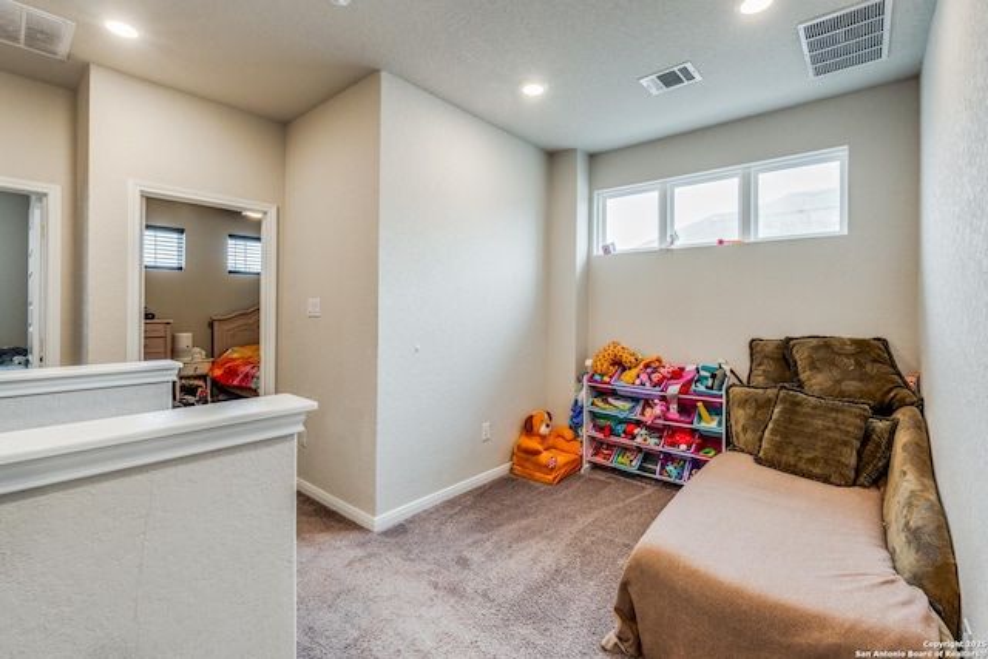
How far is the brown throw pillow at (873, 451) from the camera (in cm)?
224.6
